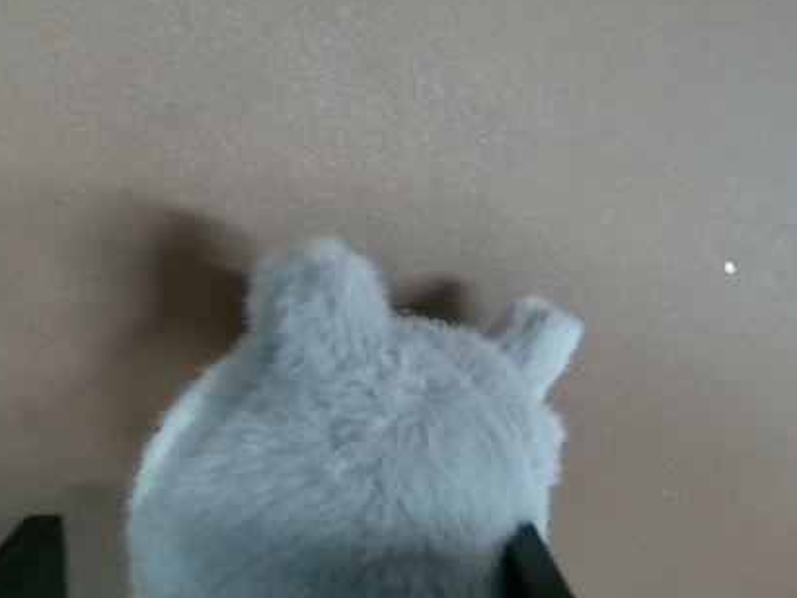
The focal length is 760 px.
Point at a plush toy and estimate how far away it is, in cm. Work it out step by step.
Location: (334, 489)
Opposite edges: (144, 455), (500, 556)
Size in the image = √((500 − 144)² + (556 − 455)²) = 370 px
True size ≈ 6.4 cm
Depth = focal length × true size / size in the image = 760 × 6.4 / 370 = 13.1 cm
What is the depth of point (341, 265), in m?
0.129
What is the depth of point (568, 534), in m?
0.230
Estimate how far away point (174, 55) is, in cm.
14.8
